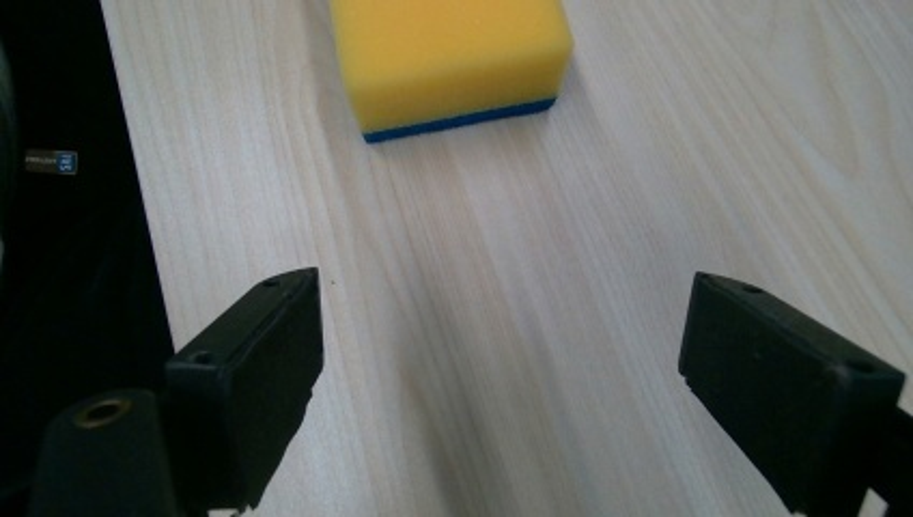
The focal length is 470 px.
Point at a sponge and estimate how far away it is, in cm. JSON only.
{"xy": [451, 63], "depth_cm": 13.5}
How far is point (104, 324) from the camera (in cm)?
25.1
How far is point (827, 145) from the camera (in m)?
0.17
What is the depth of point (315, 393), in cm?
14.8
